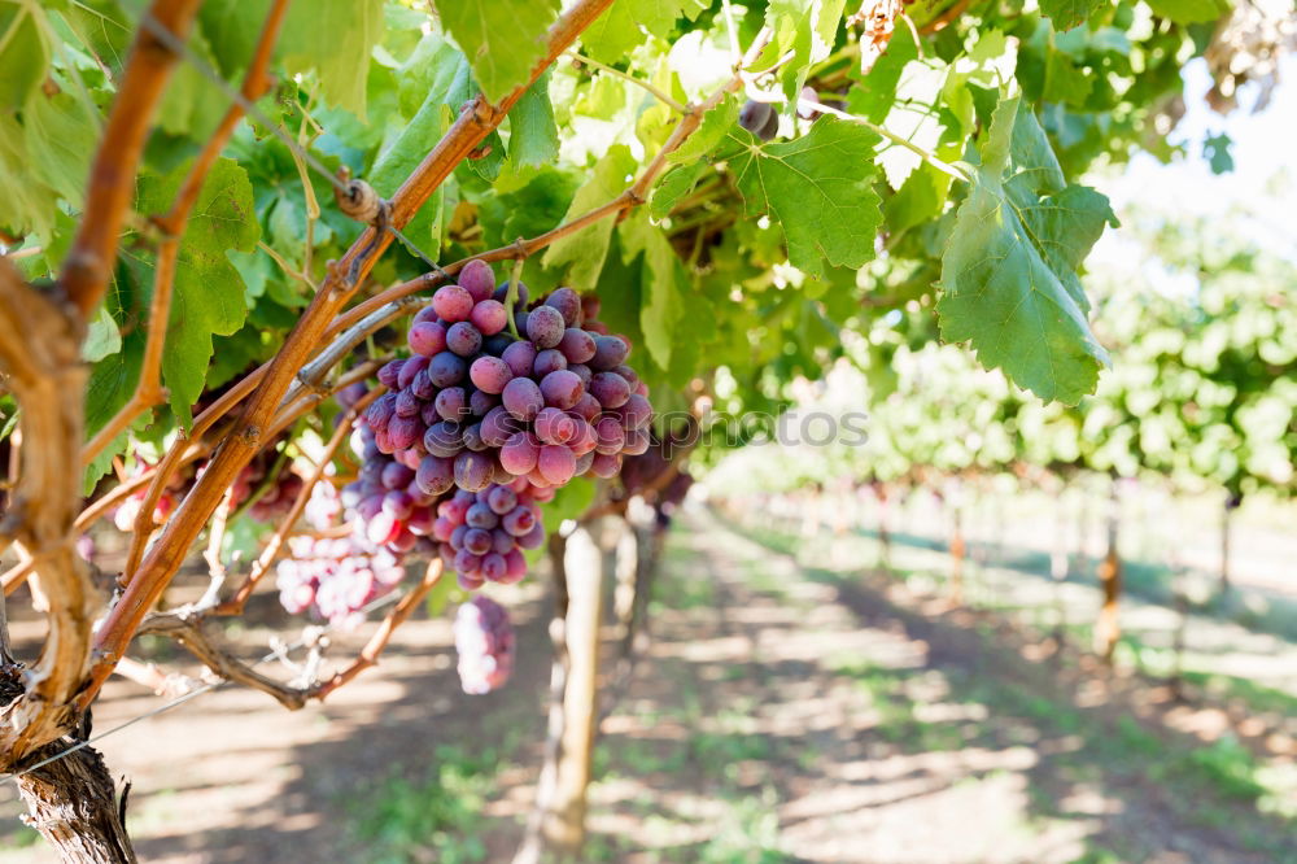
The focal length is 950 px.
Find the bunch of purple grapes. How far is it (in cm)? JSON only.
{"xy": [509, 391], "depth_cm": 52.8}
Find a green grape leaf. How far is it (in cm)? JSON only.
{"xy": [1025, 262], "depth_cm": 59.2}
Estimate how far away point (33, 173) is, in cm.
47.0
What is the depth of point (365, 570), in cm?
83.9
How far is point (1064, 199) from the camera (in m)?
0.63
